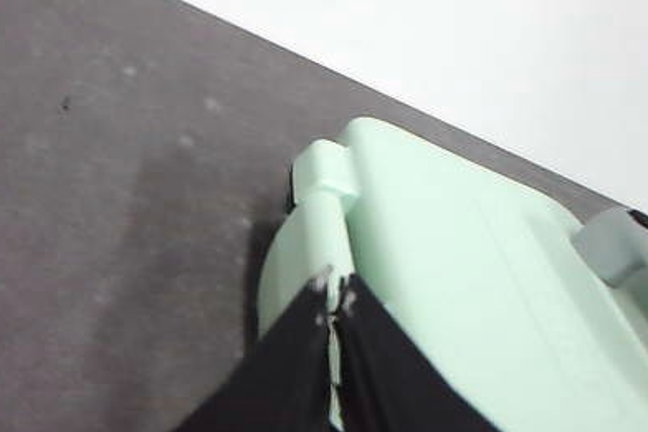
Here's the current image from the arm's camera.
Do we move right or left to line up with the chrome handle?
right

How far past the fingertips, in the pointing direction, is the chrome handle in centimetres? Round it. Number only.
24

